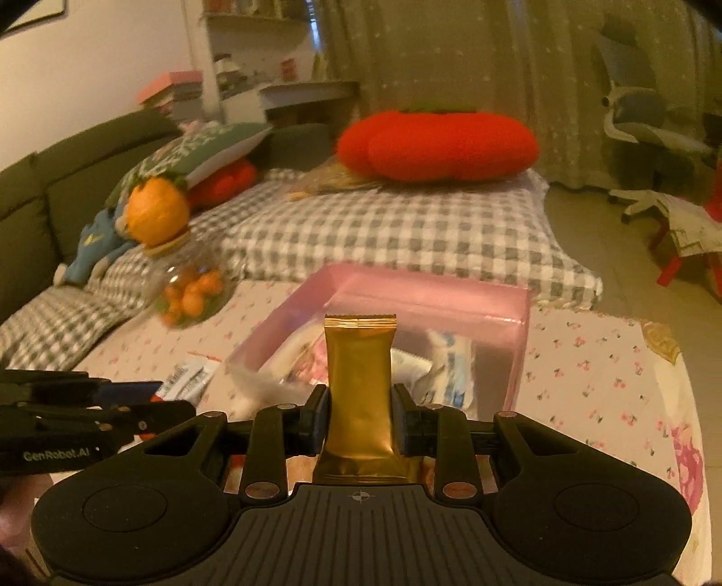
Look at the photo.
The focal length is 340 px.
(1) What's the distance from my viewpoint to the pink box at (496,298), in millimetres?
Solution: 352 mm
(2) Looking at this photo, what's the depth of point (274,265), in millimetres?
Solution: 506 mm
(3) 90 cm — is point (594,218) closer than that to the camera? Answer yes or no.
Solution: no
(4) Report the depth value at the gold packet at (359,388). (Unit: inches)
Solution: 4.8 in
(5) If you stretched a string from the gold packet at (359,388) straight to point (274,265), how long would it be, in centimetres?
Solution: 41.9 cm
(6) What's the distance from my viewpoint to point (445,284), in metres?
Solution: 0.375 m
